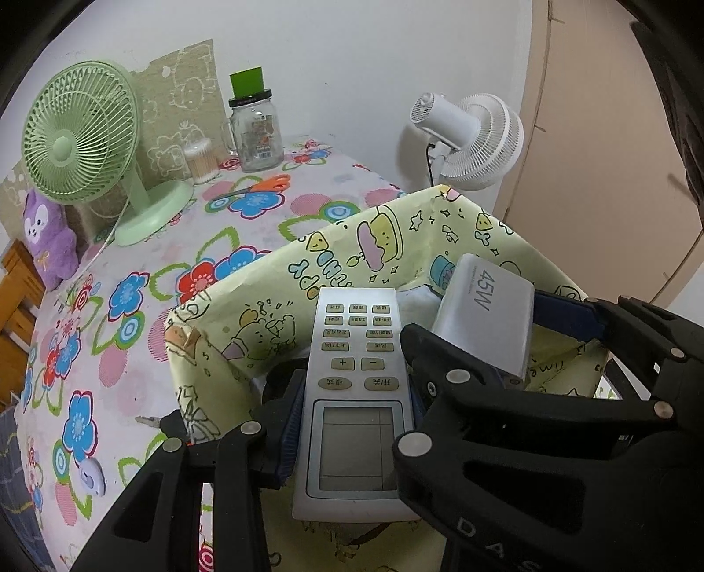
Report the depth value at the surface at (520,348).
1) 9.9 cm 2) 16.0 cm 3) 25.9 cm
1) 9.9 cm
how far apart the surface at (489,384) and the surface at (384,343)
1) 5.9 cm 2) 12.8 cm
1) 5.9 cm
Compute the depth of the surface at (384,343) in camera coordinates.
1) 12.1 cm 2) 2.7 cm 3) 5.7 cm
1) 12.1 cm
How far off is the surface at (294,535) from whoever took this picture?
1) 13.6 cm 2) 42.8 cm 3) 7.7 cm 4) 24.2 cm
3) 7.7 cm
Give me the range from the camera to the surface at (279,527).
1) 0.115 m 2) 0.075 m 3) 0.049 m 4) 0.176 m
2) 0.075 m
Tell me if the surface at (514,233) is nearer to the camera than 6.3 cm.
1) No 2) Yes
1) No
